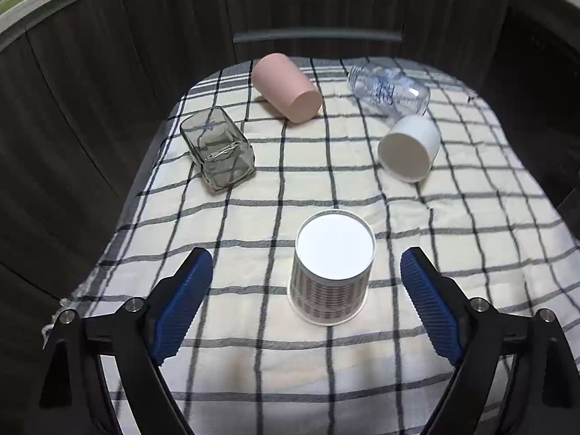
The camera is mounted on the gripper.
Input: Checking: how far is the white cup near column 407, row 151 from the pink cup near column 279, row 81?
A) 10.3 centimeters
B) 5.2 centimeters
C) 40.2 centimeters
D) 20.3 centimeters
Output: D
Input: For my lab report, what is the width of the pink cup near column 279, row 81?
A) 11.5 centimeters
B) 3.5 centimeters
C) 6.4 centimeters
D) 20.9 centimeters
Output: C
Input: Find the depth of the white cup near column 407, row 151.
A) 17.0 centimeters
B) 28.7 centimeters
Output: B
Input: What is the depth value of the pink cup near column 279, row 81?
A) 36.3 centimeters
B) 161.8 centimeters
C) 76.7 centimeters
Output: A
